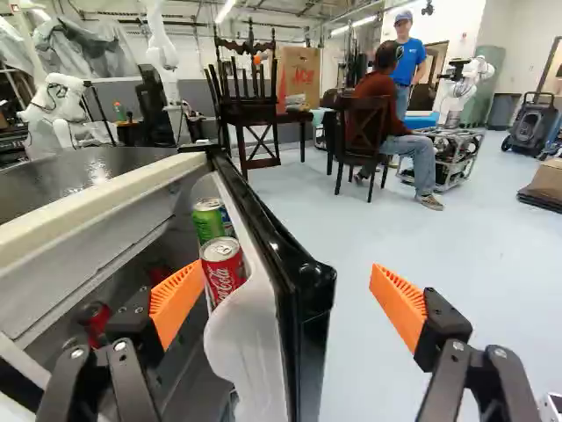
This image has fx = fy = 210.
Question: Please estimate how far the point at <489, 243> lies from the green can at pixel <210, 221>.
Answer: Close to 1.90 meters.

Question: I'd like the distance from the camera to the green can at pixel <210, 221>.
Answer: About 0.40 meters from the camera.

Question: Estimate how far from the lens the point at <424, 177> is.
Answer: It's about 1.93 meters away.

